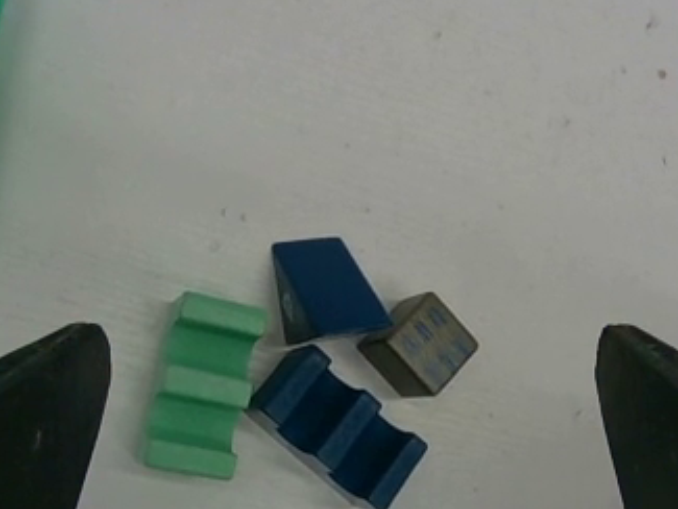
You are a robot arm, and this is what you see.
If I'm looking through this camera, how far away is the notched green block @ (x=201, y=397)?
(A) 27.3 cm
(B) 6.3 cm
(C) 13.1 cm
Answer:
A
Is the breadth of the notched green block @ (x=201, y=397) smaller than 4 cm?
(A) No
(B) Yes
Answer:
B
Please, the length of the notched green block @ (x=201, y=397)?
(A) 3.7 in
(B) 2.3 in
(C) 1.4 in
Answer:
B
